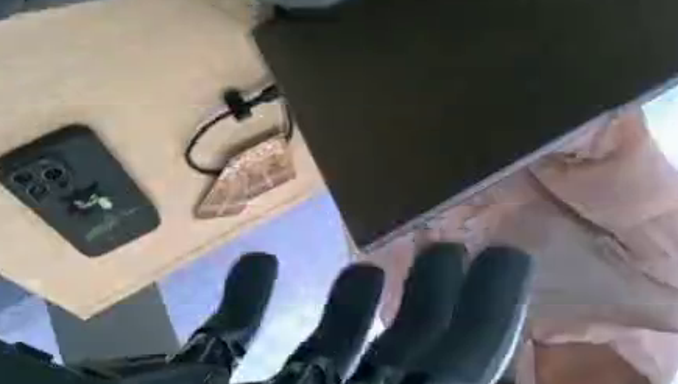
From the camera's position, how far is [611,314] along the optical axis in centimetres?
85.8

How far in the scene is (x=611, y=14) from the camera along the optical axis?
354mm

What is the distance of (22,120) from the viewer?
19.29 inches

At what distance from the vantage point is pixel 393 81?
0.388 m

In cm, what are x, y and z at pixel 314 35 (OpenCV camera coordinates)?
(-1.5, -10.2, 45.9)

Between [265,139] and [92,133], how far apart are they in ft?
0.494

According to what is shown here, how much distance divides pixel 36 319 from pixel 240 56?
1.657m

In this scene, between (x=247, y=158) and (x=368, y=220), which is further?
(x=247, y=158)

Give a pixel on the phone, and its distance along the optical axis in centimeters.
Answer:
[74,189], 54.1 centimeters

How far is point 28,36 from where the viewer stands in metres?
0.438

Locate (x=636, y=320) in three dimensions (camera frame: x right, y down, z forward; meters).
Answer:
(0.390, 0.168, 0.846)

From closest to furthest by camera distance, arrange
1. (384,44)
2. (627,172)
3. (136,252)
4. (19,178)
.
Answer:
(384,44) < (19,178) < (136,252) < (627,172)

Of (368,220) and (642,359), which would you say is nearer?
(368,220)

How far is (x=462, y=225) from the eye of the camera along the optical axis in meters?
0.945

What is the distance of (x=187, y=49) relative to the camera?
19.65 inches

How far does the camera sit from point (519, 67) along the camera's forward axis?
35.4 centimetres

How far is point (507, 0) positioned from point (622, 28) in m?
0.077

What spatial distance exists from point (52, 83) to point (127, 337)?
83.7 centimetres
